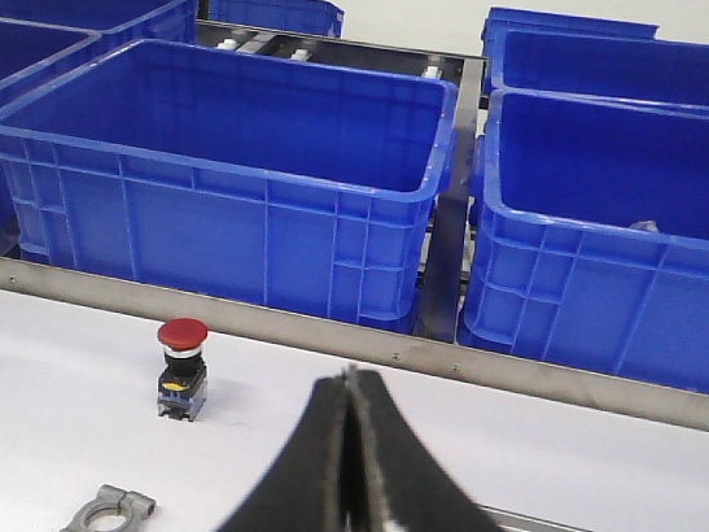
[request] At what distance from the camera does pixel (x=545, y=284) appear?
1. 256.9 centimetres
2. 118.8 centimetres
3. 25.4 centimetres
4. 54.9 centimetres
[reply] 4
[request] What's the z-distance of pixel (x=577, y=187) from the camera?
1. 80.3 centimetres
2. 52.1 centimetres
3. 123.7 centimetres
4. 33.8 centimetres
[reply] 1
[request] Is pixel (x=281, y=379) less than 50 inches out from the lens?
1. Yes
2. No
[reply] 1
